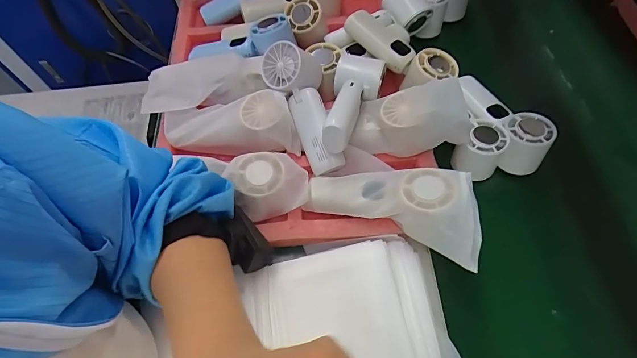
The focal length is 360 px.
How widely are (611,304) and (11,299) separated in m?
0.583

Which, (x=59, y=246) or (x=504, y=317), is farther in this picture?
(x=504, y=317)

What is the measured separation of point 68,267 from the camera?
21.6 cm

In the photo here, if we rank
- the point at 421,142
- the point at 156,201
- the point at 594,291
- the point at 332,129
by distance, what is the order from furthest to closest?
the point at 594,291 → the point at 421,142 → the point at 332,129 → the point at 156,201

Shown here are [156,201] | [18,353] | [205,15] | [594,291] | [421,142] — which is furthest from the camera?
[205,15]

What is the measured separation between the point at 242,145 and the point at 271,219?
0.307 feet

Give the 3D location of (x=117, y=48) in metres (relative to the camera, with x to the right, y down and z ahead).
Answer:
(-0.510, -0.333, 0.902)

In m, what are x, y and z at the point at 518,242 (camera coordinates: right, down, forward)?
(0.265, 0.084, 0.469)

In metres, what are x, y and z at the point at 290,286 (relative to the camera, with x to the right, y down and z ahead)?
(-0.028, 0.105, 0.349)

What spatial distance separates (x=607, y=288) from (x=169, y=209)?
1.689 ft

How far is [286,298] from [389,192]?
0.475ft

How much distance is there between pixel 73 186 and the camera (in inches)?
8.32

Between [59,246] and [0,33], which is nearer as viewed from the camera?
[59,246]

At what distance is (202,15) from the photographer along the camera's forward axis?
1.821ft

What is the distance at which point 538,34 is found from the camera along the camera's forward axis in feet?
2.128

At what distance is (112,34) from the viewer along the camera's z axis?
888 millimetres

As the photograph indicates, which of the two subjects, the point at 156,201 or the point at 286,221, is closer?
the point at 156,201

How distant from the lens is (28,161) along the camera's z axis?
0.627 ft

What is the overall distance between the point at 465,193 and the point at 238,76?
286 mm

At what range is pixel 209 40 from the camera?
517 mm

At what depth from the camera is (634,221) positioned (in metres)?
0.451

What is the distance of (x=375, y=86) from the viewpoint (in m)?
0.428

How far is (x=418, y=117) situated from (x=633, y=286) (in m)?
0.347
